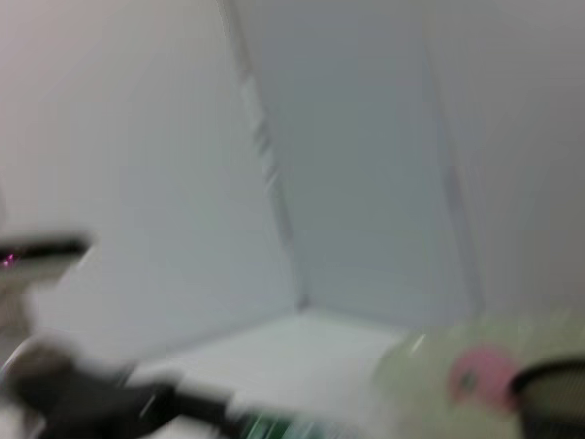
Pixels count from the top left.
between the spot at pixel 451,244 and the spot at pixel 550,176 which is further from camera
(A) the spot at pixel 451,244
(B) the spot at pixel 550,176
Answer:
A
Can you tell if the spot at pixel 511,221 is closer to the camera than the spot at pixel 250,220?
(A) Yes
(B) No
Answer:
A
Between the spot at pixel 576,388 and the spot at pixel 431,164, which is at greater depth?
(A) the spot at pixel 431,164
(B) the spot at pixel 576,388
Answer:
A
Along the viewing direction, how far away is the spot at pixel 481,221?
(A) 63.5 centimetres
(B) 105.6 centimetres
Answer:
A
